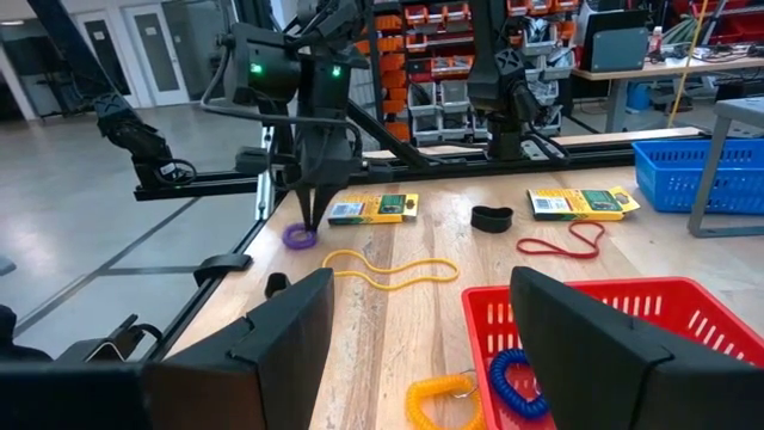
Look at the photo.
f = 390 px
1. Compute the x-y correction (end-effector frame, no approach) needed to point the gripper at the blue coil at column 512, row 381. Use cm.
7.6 right, then 14.0 down
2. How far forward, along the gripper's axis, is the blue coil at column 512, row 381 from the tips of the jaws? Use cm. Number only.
10.8
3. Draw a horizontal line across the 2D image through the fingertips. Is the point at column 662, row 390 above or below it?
below
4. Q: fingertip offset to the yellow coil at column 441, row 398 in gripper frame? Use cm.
2.8 right, then 15.0 down, then 10.3 forward
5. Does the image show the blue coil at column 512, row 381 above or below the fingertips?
below
